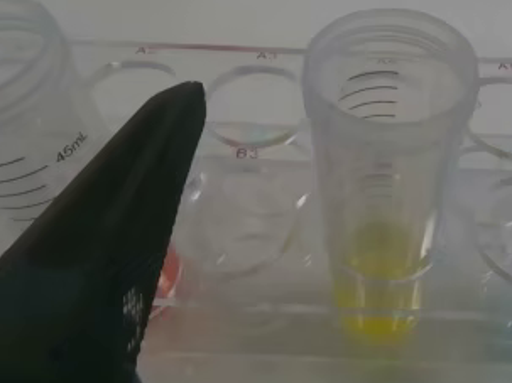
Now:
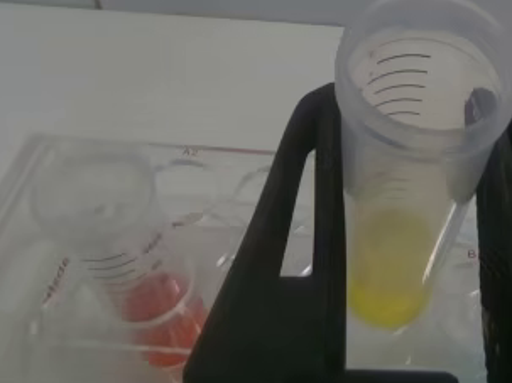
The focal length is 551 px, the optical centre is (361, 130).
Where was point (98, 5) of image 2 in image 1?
out of view
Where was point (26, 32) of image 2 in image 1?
out of view
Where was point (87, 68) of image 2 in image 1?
out of view
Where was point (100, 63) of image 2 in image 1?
out of view
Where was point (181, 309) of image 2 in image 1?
hidden
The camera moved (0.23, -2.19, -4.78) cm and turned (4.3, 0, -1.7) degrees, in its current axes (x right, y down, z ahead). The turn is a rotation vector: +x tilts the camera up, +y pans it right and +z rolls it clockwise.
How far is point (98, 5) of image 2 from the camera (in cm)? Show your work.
Match in image 1: out of view, so can't triangulate
Depth by eye ≈ 39.1 cm
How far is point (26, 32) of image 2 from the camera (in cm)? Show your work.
Match in image 1: out of view, so can't triangulate
Depth by eye ≈ 37.6 cm
